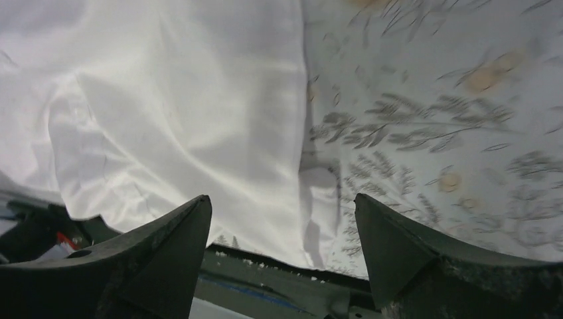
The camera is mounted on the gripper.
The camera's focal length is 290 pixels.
Is the white fabric at 153,86 within a radius of 7 centimetres around the gripper fingertips? no
